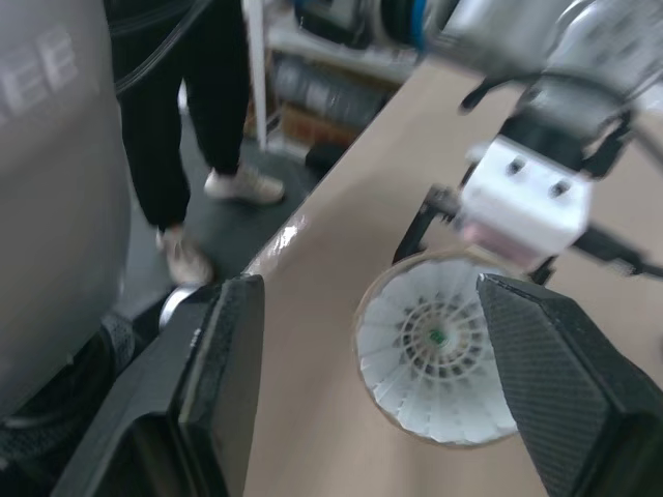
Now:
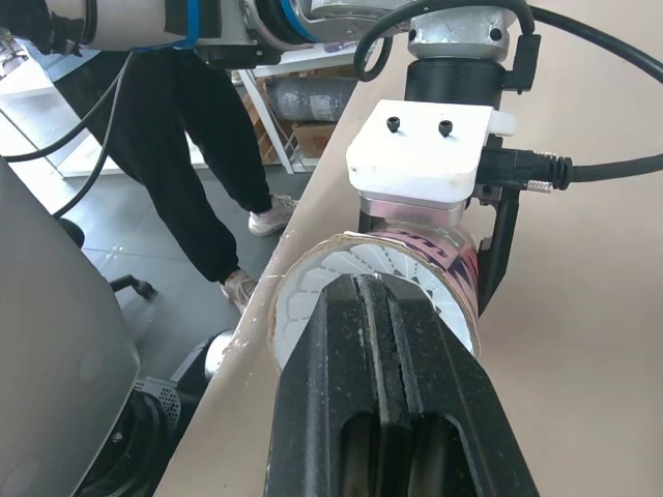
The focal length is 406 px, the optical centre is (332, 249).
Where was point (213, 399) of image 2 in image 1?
hidden
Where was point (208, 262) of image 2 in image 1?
[158, 207]
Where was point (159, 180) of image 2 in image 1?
[139, 108]
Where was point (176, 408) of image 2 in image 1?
[129, 348]
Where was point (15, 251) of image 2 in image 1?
[88, 142]
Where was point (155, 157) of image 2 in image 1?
[145, 84]
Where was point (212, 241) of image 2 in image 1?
[169, 189]
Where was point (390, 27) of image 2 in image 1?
[509, 76]
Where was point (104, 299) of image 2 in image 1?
[125, 218]
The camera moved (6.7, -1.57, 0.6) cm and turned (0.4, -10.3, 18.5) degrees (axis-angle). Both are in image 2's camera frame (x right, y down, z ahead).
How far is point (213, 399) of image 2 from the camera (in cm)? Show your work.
In image 1: hidden, so can't triangulate
Depth: about 25.4 cm
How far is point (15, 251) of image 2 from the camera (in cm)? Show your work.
In image 1: (88, 142)
Lens distortion: small
Corrected for the turn = (88, 142) rotated by (-0.4, 10.3, -18.5) degrees = (160, 219)
Parallax in x = 160 - 15 = 145 px
Pixels from centre = 160 - 332 = -172 px
Depth = (focal length * move right - pixels from centre * move ahead) / parallax = (406 * 6.7 - (-172) * 0.6) / 145 = (2720.2 - (-103.2)) / 145 = 2823.4 / 145 = 19.5 cm
